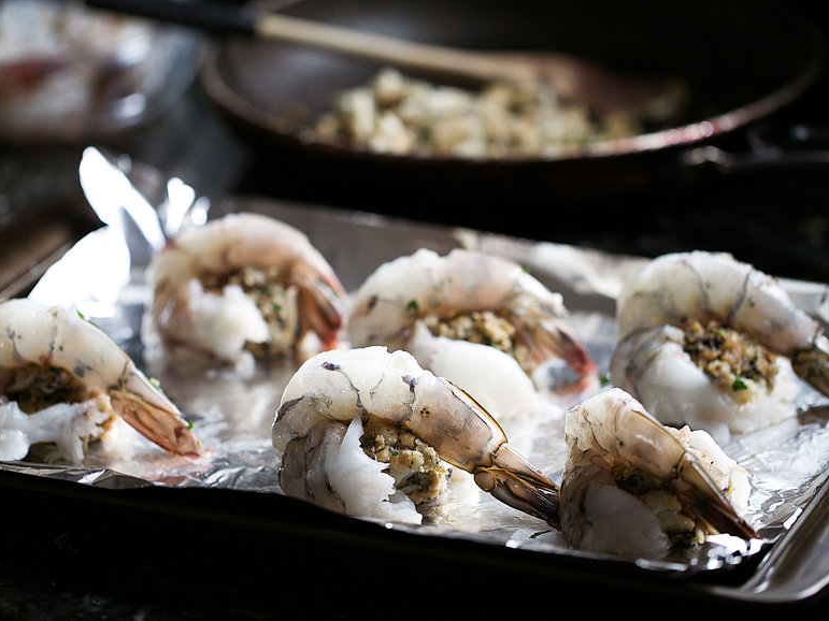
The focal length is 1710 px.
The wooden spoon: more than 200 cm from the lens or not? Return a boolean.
false
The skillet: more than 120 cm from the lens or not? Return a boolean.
false
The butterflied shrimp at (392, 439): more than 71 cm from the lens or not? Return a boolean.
false
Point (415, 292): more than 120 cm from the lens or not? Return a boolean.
false
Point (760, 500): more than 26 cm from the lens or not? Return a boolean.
true
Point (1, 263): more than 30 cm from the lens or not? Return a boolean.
true
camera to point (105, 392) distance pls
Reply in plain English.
It's 54.1 cm away.
